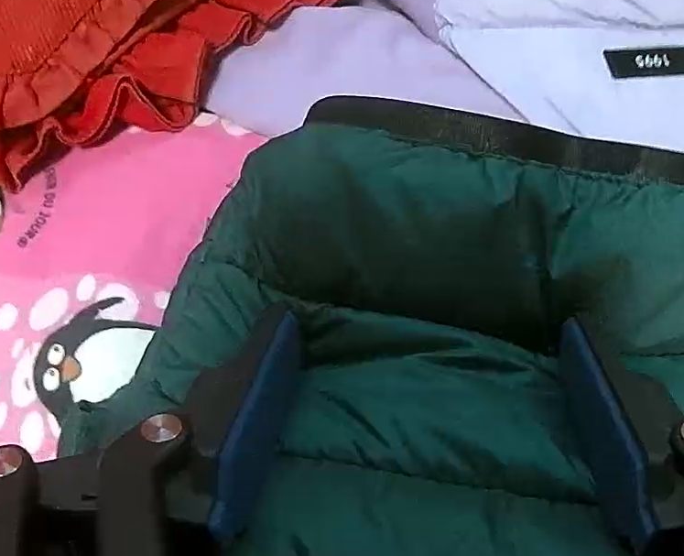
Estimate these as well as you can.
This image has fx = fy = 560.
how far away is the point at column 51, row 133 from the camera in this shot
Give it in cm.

Around 22.0 centimeters.

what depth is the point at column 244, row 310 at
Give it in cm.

That's 12.8 centimeters.

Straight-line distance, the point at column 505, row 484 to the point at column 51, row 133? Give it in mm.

My estimate is 222 millimeters.

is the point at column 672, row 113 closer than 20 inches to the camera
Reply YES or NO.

YES

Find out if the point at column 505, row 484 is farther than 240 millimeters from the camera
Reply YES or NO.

NO

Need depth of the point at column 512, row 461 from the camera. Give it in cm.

It's roughly 10.0 centimeters from the lens.

